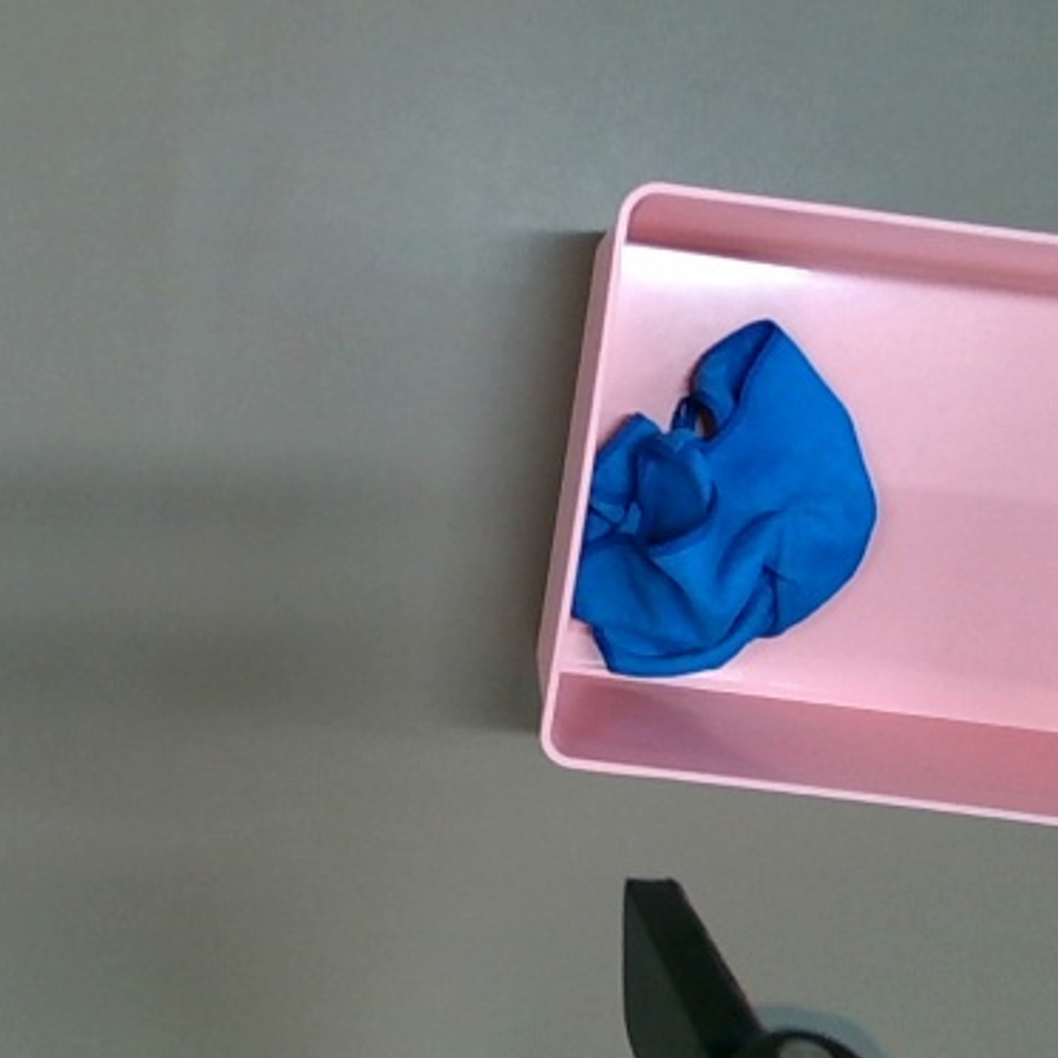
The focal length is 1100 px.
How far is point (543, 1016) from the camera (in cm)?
59.9
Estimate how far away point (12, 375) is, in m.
0.548
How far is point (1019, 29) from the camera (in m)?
0.506
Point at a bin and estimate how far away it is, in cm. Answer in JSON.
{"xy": [1050, 529], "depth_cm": 54.3}
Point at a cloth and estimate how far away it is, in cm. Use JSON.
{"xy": [727, 506], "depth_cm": 52.0}
